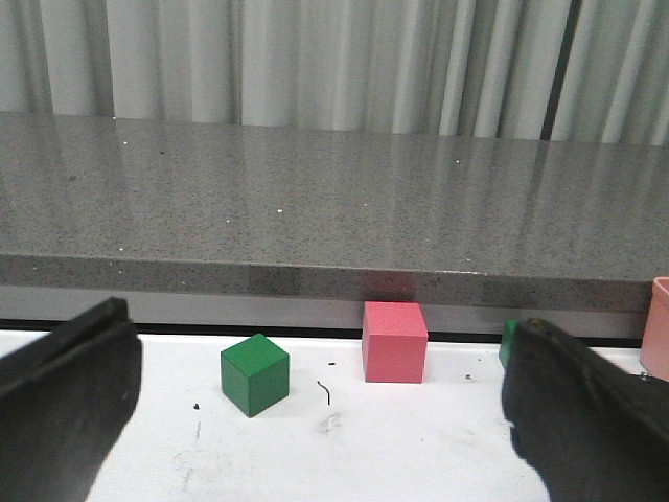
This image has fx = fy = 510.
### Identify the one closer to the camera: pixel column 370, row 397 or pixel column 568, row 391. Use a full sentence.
The nearer to the camera, of pixel column 370, row 397 and pixel column 568, row 391, is pixel column 568, row 391.

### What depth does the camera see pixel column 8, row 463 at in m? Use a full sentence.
From where the picture was taken, pixel column 8, row 463 is about 0.065m away.

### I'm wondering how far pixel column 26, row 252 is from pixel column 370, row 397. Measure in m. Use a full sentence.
The estimated distance from pixel column 26, row 252 to pixel column 370, row 397 is 0.394m.

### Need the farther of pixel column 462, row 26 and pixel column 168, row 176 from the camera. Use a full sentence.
As for pixel column 462, row 26 and pixel column 168, row 176, the farther away is pixel column 462, row 26.

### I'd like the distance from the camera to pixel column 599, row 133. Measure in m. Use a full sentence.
In this image, the depth of pixel column 599, row 133 is roughly 1.137m.

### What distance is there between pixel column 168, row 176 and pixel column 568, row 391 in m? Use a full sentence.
The direct distance between pixel column 168, row 176 and pixel column 568, row 391 works out to 0.779m.

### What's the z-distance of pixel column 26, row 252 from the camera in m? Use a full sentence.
Pixel column 26, row 252 is at a depth of 0.553m.

